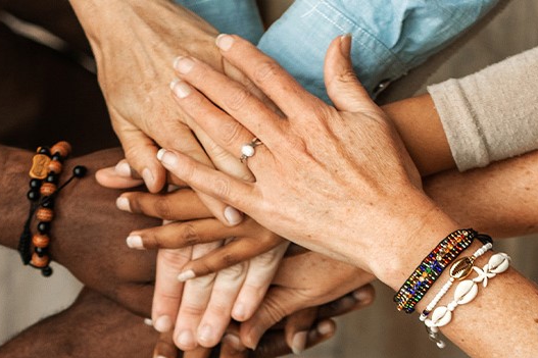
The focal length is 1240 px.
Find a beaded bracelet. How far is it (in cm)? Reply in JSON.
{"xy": [44, 203], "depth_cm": 78.2}
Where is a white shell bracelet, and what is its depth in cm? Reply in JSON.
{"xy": [463, 294], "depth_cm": 66.9}
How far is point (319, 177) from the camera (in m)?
0.698
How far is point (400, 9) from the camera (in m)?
0.760
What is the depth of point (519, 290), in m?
0.673
